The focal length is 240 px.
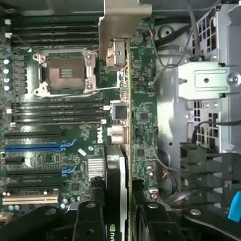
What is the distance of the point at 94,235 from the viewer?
8.1 centimetres

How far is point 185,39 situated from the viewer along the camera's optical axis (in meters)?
0.409

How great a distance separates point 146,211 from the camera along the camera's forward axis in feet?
0.346

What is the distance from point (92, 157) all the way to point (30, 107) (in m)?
0.126

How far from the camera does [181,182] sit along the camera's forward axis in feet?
1.164

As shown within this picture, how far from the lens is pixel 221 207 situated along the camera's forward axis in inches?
12.67

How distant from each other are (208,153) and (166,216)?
0.809 feet

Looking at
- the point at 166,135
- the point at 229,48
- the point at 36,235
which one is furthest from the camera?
the point at 166,135

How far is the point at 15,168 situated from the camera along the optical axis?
37.6 centimetres

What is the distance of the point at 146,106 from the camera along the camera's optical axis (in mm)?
392

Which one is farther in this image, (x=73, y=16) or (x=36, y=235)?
(x=73, y=16)

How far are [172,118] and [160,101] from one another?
3.3cm

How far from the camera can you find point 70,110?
37.7 cm

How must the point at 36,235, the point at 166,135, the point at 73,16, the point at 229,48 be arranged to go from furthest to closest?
the point at 166,135
the point at 73,16
the point at 229,48
the point at 36,235

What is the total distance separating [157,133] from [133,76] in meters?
0.100

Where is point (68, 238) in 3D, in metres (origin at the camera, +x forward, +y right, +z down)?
(0.096, -0.021, 0.048)

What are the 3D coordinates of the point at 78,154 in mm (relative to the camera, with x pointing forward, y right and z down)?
(384, -68, 55)

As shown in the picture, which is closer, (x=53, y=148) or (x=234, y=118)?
(x=234, y=118)

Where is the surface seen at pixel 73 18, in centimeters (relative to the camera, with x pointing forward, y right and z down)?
(37.2, -7.4, -16.1)

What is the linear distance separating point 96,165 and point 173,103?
0.163 metres

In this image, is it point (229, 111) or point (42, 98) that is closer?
point (229, 111)

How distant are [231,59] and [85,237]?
0.307m

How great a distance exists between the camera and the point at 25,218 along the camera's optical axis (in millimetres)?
93
